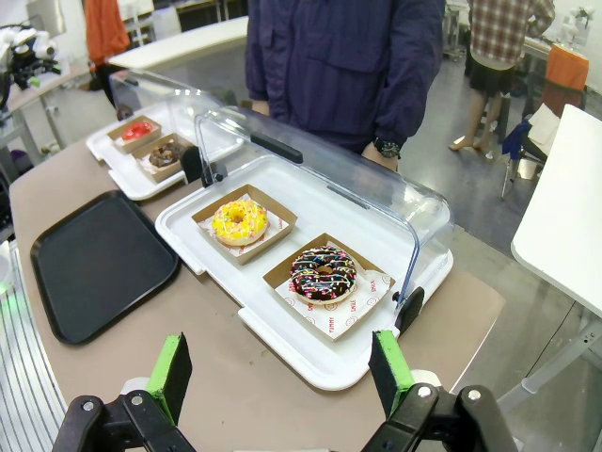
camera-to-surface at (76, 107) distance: 346 cm
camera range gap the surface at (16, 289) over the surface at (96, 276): 10 cm
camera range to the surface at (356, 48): 64 cm
